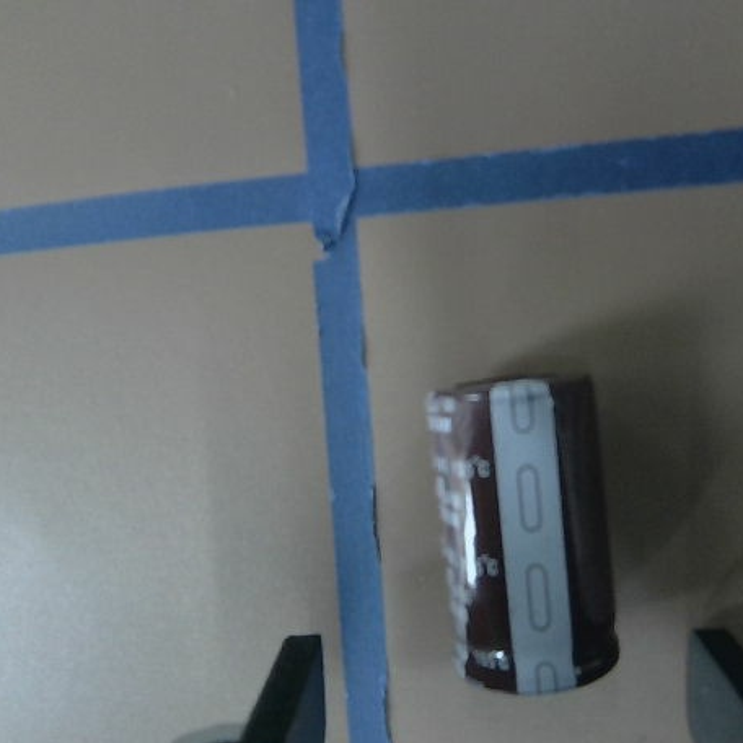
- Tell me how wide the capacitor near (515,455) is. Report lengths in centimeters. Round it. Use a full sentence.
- The breadth of the capacitor near (515,455) is about 3 cm.
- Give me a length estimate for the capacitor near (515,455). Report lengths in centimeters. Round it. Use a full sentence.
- Taking its longest dimension, the capacitor near (515,455) measures about 5 cm.
